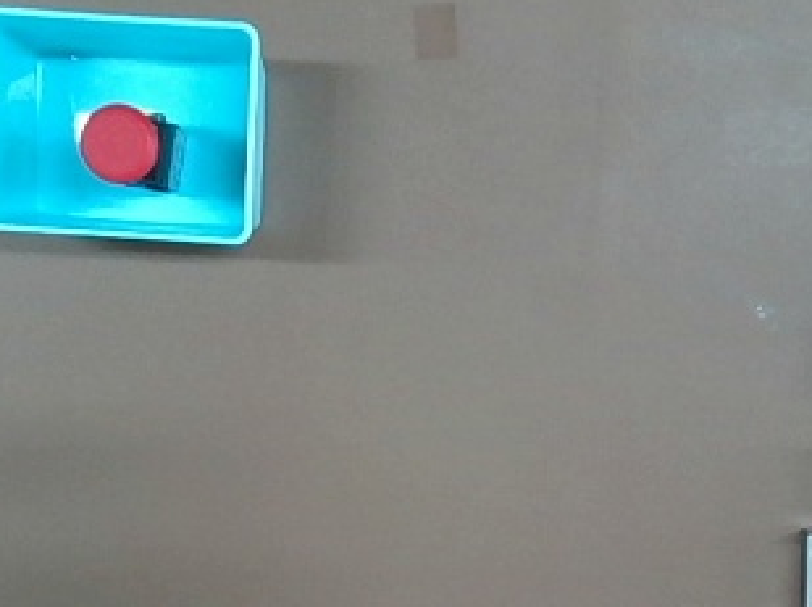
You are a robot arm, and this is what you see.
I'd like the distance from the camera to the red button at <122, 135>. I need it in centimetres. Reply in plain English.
In this image, the depth of the red button at <122, 135> is roughly 49.7 cm.
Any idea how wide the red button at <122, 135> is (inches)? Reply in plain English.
A grasp on the red button at <122, 135> requires a jaw opening of about 1.4 in.
